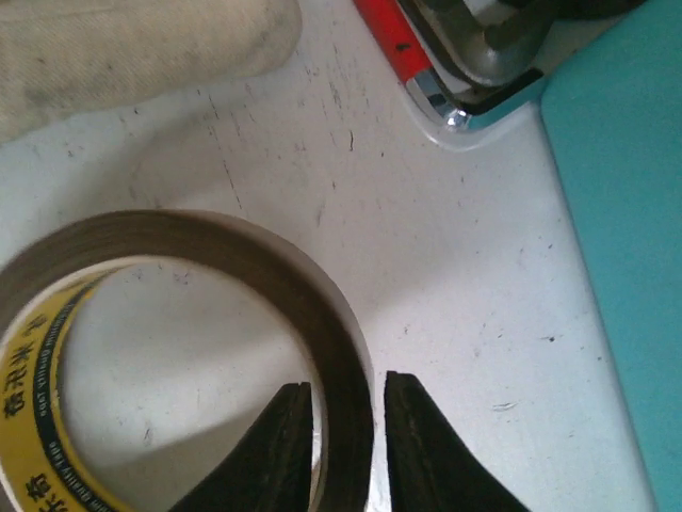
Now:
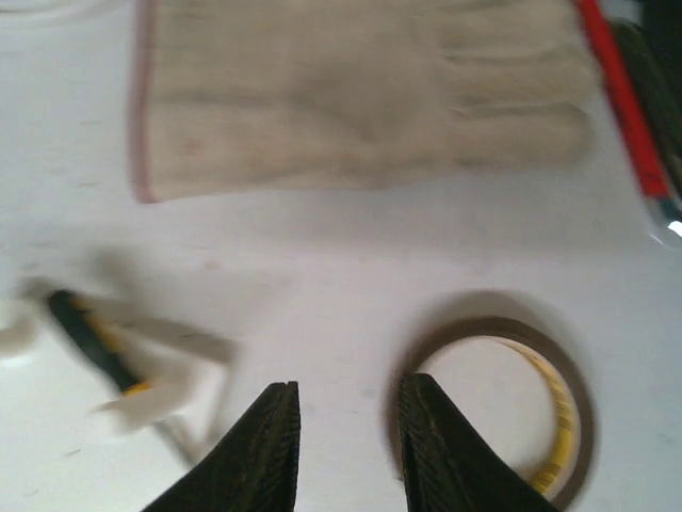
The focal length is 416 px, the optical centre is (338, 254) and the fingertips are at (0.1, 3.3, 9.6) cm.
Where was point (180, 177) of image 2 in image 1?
out of view
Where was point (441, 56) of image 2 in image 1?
out of view
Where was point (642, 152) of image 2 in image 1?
[384, 11]
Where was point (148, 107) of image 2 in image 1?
out of view
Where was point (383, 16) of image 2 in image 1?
out of view
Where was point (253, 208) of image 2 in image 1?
out of view
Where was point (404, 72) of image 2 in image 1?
out of view
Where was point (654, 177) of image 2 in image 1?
[409, 48]
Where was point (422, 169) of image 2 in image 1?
out of view
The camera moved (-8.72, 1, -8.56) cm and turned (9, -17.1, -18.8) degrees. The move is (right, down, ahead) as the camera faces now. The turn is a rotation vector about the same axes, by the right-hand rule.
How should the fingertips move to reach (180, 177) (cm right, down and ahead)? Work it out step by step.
Same point in image 1: out of view, so can't triangulate
Estimated depth ≈ 21.1 cm
Right of the camera = (x - centre x) · depth / focal length = (180 - 338) · 21.1 / 416 = -8.0 cm
Down from the camera = (y - centre y) · depth / focal length = (177 - 254) · 21.1 / 416 = -3.9 cm
From the fingertips = (right, down, depth) - fingertips = (-8.0, -3.9, 21.1) - (0.1, 3.3, 9.6) = (-8.1, -7.2, 11.5) cm
Between the fingers? no
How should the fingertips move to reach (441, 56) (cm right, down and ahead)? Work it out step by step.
Same point in image 1: out of view, so can't triangulate
Estimated depth ≈ 21.8 cm
Right of the camera ≈ 5.5 cm
Down from the camera ≈ -10.5 cm
From the fingertips = (right, down, depth) - fingertips = (5.5, -10.5, 21.8) - (0.1, 3.3, 9.6) = (5.4, -13.8, 12.2) cm
Between the fingers? no
